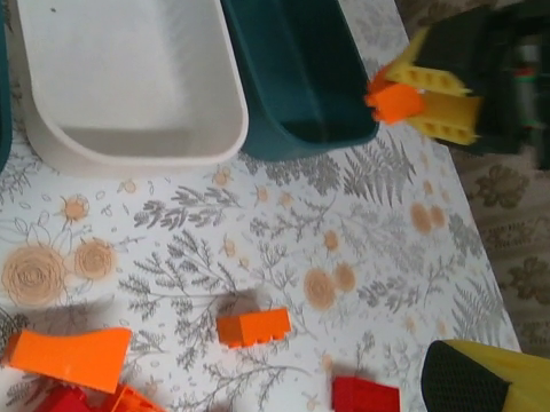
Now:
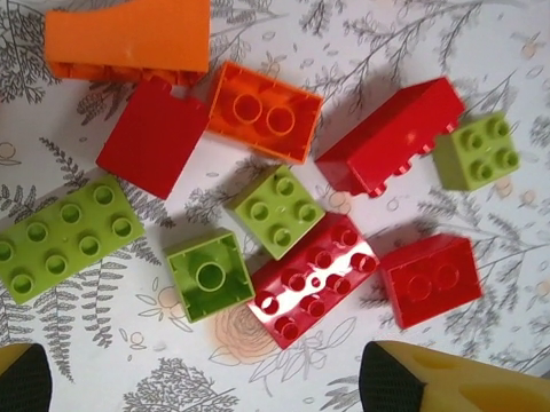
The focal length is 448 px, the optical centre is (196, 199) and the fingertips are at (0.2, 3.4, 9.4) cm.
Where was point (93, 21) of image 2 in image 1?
[49, 344]
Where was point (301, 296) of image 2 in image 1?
out of view
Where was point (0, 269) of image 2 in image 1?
out of view
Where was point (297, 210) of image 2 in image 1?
out of view
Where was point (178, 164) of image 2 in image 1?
out of view
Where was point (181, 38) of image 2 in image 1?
[103, 367]
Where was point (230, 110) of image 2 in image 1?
out of view
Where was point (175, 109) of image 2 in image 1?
out of view
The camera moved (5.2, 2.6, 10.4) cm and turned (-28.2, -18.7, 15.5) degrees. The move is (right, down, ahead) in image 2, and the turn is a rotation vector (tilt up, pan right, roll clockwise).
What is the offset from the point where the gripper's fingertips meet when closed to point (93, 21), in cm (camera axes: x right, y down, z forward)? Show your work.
In image 1: (49, 344)
Lens distortion: small
Corrected for the turn = (49, 344) rotated by (28.2, 18.7, -15.5) degrees = (215, 129)
Shift in x = 215 - 93 = 122 px
Pixels from centre = 215 - 196 = 19 px
Depth = (focal length * move right - pixels from centre * move ahead) / shift = (448 * 5.2 - 19 * 10.4) / 122 = (2329.6 - 197.6) / 122 = 2132 / 122 = 17.5 cm
Right of the camera = (x - centre x) * depth / focal length = (93 - 196) * 17.5 / 448 = -4.0 cm
Down from the camera = (y - centre y) * depth / focal length = (21 - 199) * 17.5 / 448 = -7.0 cm
Offset = (right, down, depth) - fingertips = (-4.0, -7.0, 17.5) - (0.2, 3.4, 9.4) = (-4.2, -10.4, 8.1) cm
Between the fingers? no
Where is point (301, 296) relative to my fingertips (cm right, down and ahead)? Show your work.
In image 1: out of view, so can't triangulate
Depth by eye: about 20.7 cm
Right of the camera = (x - centre x) * depth / focal length = (301 - 196) * 20.7 / 448 = 4.9 cm
Down from the camera = (y - centre y) * depth / focal length = (296 - 199) * 20.7 / 448 = 4.5 cm
Offset = (right, down, depth) - fingertips = (4.9, 4.5, 20.7) - (0.2, 3.4, 9.4) = (4.7, 1.1, 11.3) cm
Between the fingers? no
